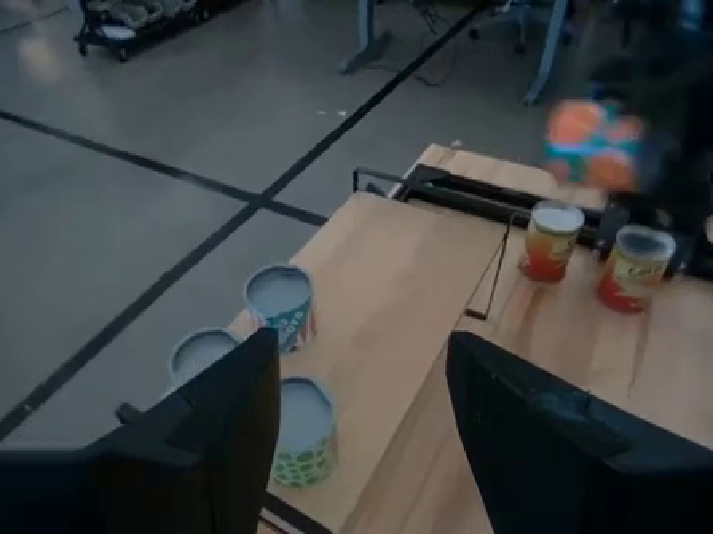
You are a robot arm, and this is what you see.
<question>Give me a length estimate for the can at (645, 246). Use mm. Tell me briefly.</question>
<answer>That's around 115 mm.</answer>
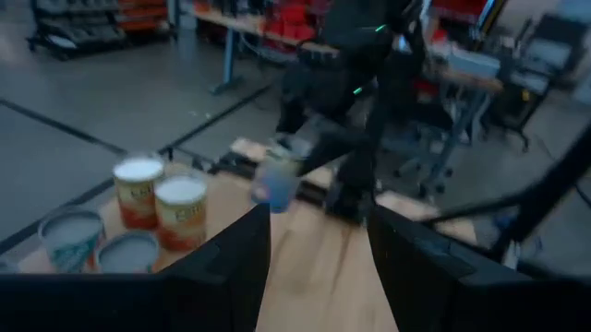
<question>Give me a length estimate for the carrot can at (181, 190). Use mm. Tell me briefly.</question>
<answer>That's around 105 mm.</answer>
